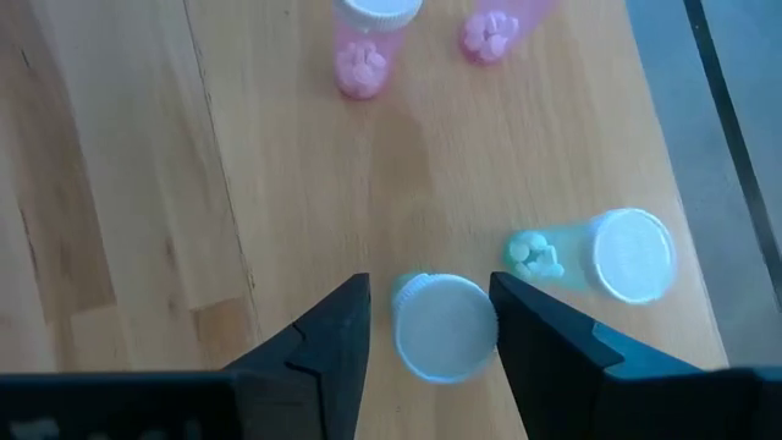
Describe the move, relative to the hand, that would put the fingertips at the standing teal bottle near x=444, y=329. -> right by 0.0 inches, down by 0.1 inches and back by 0.6 inches
